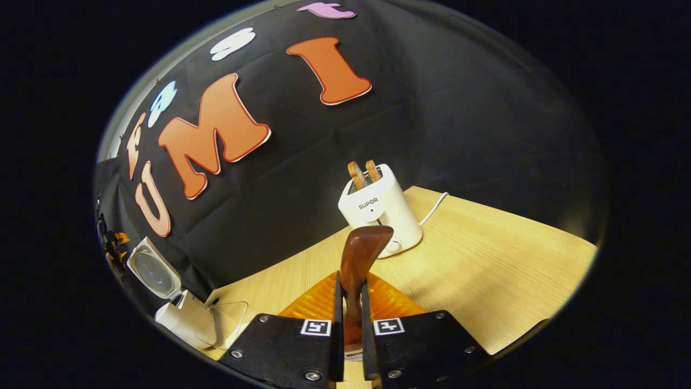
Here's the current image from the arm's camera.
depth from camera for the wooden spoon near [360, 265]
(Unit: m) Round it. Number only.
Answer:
0.10
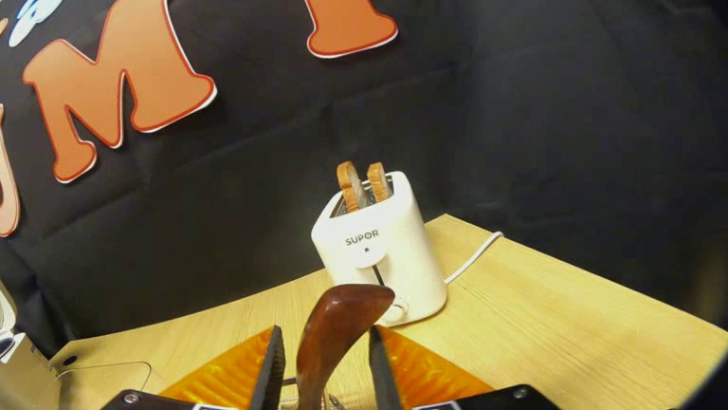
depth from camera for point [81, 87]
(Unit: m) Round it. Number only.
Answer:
0.32
